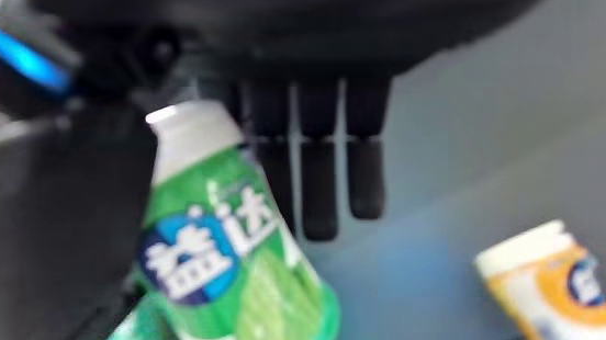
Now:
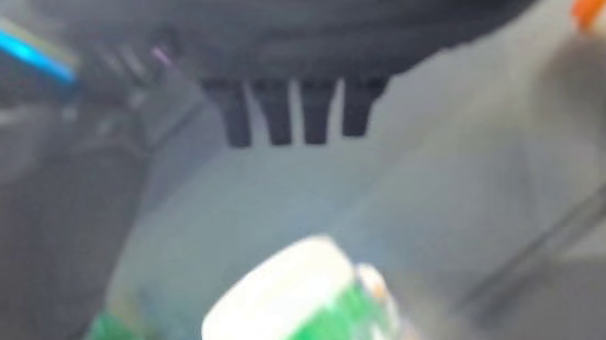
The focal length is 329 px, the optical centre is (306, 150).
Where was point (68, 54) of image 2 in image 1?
moved
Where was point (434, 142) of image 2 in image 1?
out of view
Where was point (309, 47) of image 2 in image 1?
on the gripper
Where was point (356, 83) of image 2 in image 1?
on the gripper
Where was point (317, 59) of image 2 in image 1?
on the gripper
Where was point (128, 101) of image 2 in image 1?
on the gripper
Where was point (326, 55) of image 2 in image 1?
on the gripper
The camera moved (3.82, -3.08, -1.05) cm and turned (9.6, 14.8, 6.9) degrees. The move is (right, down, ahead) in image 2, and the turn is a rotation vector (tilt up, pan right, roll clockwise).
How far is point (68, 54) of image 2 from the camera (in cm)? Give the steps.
Match in image 1: it moved, so can't triangulate
Depth ~ 6.5 cm
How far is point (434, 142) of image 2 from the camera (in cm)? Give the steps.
Match in image 1: out of view, so can't triangulate
Depth ~ 31.7 cm
